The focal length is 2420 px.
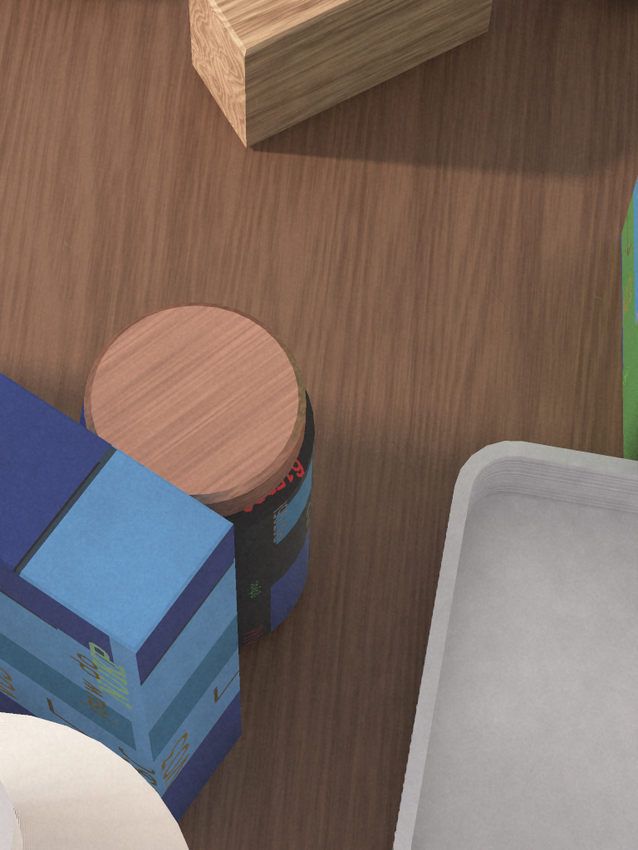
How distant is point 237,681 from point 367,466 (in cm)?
11.1

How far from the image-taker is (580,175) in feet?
2.633

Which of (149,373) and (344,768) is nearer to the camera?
(149,373)

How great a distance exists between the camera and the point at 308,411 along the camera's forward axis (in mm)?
653

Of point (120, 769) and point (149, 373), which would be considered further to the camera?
point (149, 373)

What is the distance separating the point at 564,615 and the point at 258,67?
0.644ft

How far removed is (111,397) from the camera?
0.633 metres

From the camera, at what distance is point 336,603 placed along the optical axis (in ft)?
2.430

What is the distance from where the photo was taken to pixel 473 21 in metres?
0.812

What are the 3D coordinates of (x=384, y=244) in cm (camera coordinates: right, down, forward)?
(2.1, -5.9, 79.1)

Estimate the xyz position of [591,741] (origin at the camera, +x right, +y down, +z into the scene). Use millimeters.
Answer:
(81, 94, 721)

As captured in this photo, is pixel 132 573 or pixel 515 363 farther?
pixel 515 363

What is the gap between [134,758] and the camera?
644 mm

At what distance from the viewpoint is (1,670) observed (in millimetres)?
657

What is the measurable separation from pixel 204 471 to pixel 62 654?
6.3 cm

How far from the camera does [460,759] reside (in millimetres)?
718

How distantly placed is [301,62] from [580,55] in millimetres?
106
